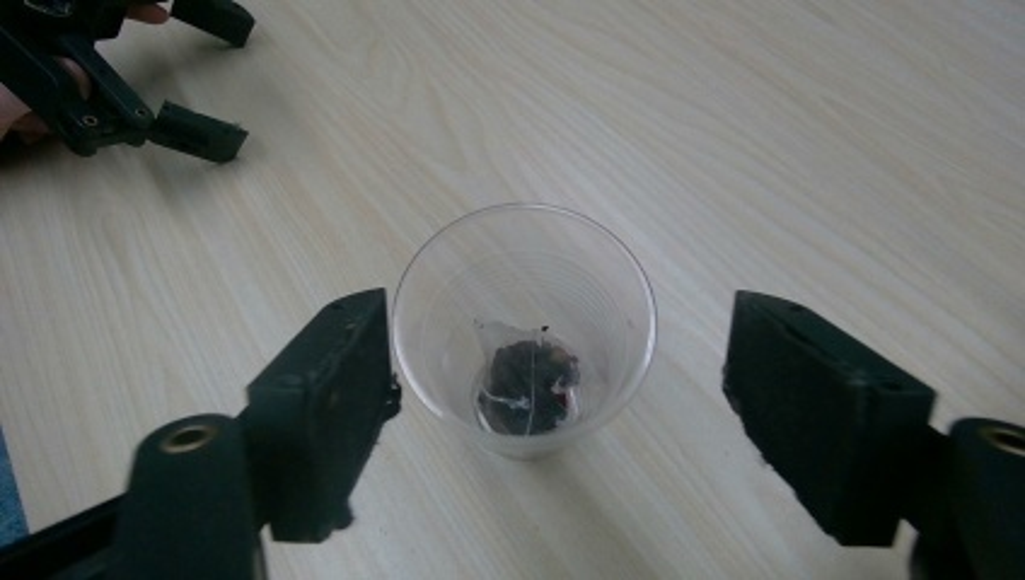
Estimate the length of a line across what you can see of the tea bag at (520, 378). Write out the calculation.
True span: about 4.3 cm
Edge pixels: (479, 378), (578, 378)
Apparent span = 578 - 479 = 99 px
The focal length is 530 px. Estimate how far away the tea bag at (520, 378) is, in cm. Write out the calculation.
Distance from the camera = focal length * true span / apparent span = 530 * 4.3 / 99 = 23.0 cm
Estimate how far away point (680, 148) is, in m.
0.282
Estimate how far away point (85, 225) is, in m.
0.275
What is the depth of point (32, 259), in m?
0.267
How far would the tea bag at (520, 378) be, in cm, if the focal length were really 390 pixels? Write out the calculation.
Distance from the camera = focal length * true span / apparent span = 390 * 4.3 / 99 = 16.9 cm
